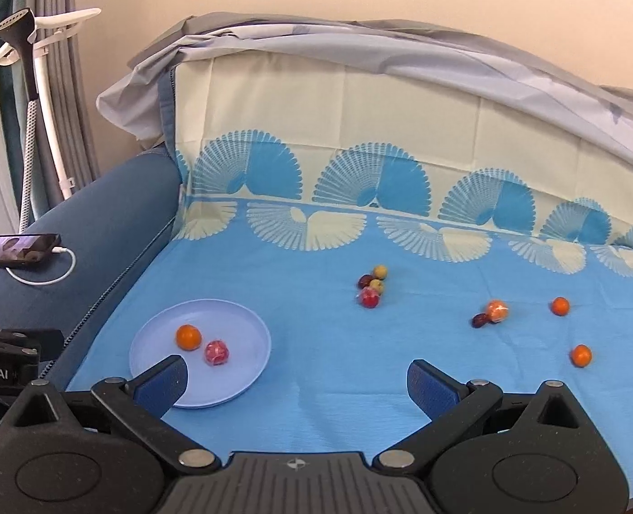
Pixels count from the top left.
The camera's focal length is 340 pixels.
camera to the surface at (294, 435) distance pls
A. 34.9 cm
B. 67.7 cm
A
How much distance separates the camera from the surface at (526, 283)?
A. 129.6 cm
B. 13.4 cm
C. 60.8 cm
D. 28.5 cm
C
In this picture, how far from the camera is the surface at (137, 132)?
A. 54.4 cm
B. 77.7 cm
B
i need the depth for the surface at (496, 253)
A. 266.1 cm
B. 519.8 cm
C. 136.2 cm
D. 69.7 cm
D
